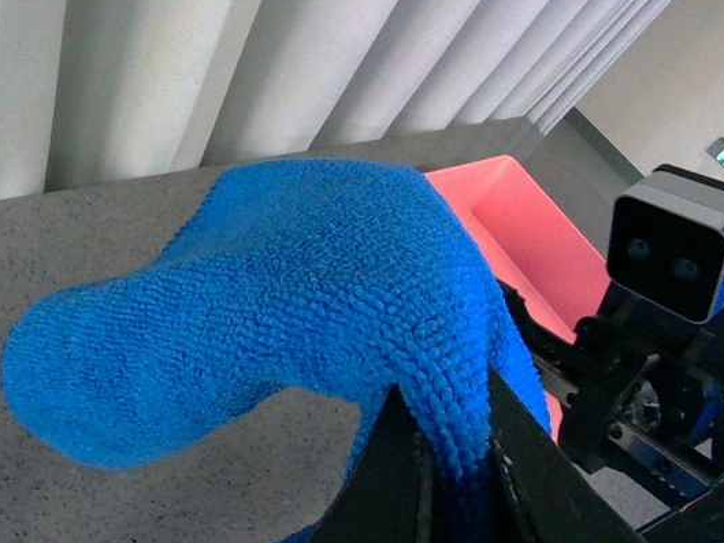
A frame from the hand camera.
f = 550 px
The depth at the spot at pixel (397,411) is 3 inches.
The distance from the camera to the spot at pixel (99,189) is 21 inches.
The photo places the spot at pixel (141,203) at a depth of 21 inches.
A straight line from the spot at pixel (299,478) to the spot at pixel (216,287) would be 14 inches long.
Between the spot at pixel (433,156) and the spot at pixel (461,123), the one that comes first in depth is the spot at pixel (433,156).
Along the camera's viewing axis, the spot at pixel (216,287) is 4 inches out.
